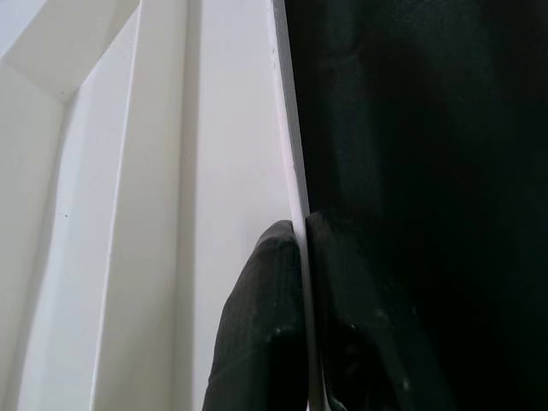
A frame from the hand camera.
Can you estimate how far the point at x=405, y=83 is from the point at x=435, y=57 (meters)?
0.017 meters
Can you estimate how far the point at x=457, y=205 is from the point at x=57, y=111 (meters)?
0.294 meters
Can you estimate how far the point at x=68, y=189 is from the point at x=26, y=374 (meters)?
0.116 meters
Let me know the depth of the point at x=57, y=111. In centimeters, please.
27.7 centimeters
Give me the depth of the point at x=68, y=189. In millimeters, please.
242 millimeters
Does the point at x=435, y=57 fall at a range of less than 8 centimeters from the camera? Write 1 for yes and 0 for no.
0
